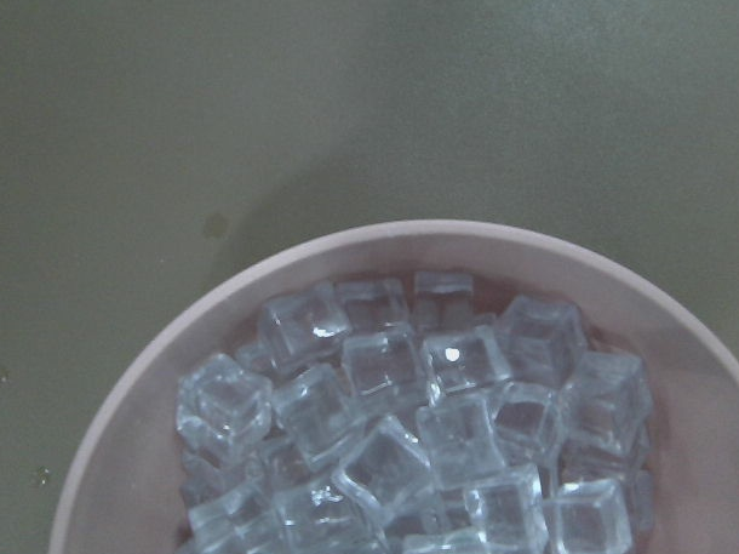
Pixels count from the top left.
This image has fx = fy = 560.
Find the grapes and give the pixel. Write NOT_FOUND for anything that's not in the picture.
NOT_FOUND
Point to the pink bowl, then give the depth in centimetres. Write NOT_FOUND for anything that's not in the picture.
139,393, 15 cm
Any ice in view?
Yes
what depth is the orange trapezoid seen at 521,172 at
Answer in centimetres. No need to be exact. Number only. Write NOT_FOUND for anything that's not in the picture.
NOT_FOUND
